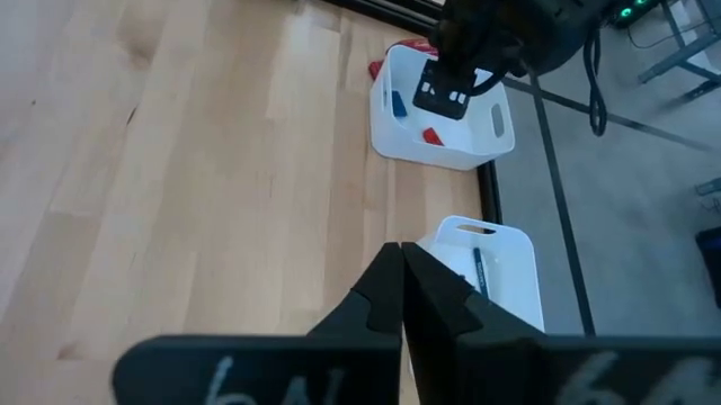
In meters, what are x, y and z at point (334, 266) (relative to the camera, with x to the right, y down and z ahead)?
(-0.031, 0.078, 0.439)

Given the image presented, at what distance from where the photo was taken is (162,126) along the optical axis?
42.1 centimetres

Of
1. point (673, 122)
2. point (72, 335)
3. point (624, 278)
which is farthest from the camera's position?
point (673, 122)

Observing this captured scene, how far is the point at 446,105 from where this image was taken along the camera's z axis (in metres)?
0.38

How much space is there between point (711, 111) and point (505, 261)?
3902 mm

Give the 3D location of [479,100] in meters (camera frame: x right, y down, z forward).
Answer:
(0.195, -0.165, 0.596)

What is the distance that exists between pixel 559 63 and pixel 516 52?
0.04 metres

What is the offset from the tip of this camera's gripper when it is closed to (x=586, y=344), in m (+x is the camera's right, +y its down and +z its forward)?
(0.011, -0.005, -0.074)

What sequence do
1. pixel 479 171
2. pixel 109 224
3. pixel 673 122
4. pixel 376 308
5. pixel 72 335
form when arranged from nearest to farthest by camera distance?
pixel 376 308, pixel 72 335, pixel 109 224, pixel 479 171, pixel 673 122

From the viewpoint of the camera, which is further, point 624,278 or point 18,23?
point 624,278

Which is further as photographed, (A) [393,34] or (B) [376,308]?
(A) [393,34]

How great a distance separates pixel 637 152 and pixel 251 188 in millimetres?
2819

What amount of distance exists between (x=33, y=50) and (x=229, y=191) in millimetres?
260

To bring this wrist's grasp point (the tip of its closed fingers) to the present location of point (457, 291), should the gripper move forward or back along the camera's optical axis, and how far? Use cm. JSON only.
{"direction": "back", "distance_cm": 3.3}

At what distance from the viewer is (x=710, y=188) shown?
255.9 cm

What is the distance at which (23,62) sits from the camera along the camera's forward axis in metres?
0.39

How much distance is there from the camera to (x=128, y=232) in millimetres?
368

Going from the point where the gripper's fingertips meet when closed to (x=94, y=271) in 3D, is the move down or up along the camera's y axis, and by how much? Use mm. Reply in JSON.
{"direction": "down", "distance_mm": 49}

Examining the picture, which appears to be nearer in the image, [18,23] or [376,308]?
[376,308]

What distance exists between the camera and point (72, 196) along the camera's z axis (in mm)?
360

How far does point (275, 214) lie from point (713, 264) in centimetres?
289.5

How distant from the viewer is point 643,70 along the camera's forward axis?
292.4cm

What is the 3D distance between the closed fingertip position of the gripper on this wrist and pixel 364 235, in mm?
361

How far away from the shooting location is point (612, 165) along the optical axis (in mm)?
2243

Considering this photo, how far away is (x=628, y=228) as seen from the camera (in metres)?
2.07

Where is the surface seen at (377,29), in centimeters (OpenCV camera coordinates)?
(3.1, -29.3, 62.0)

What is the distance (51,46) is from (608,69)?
3.29 m
